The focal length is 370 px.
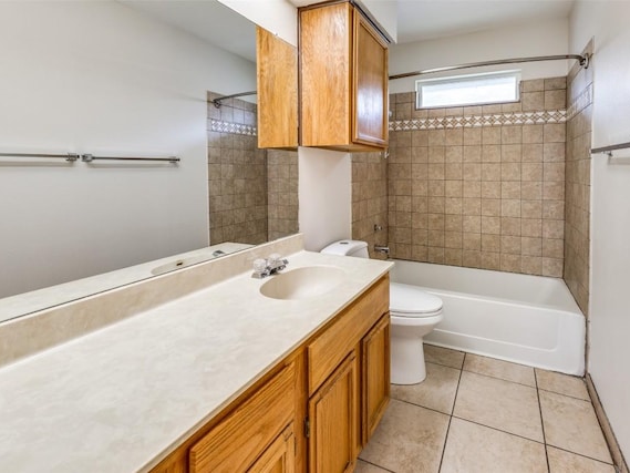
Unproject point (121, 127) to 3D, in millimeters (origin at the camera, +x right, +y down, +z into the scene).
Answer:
(-549, -307, 1065)

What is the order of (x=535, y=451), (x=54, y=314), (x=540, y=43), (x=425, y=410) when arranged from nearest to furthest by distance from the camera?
(x=54, y=314), (x=535, y=451), (x=425, y=410), (x=540, y=43)

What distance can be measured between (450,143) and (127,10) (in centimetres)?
288

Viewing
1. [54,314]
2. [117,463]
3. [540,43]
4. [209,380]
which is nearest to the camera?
[117,463]

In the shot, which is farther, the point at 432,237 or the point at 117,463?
the point at 432,237

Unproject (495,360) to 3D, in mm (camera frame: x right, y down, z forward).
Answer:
(1186, 815, 2452)

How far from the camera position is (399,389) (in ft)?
7.05

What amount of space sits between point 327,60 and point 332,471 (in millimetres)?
1740

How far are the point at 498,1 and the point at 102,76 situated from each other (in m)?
2.71

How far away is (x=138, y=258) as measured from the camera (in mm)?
1151

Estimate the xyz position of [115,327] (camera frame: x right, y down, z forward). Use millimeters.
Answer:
(-554, 252, 1045)

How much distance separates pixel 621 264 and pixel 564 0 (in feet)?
6.73

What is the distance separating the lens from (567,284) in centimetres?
285

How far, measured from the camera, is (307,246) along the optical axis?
2.13 m

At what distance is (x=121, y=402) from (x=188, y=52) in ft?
3.62

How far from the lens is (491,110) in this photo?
3171mm

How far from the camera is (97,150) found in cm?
101

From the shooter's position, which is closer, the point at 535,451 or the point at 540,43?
the point at 535,451

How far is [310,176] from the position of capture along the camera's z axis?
83.0 inches

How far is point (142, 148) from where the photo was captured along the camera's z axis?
114 cm

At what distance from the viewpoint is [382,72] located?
7.25 feet

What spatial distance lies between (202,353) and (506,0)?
3.01 metres

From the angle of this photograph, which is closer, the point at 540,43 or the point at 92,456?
the point at 92,456
